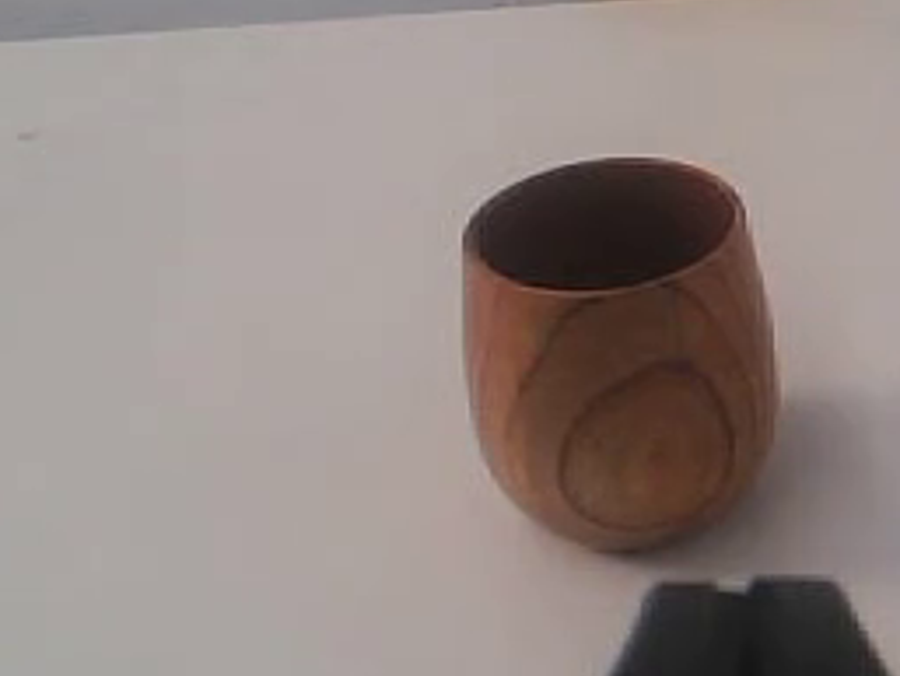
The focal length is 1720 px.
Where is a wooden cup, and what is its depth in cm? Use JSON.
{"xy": [614, 292], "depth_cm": 36.9}
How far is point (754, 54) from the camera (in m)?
0.664
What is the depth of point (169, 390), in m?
0.482
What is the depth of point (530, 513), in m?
0.402
